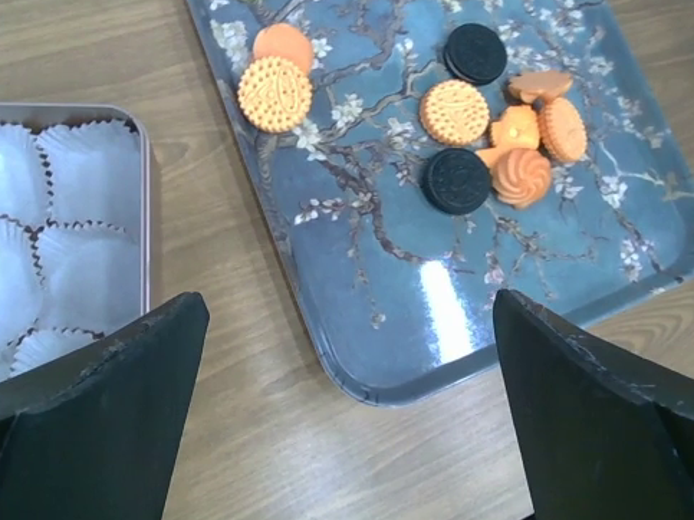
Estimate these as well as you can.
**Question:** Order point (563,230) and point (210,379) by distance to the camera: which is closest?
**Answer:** point (210,379)

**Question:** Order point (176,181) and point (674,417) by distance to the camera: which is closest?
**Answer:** point (674,417)

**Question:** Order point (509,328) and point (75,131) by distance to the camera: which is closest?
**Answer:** point (509,328)

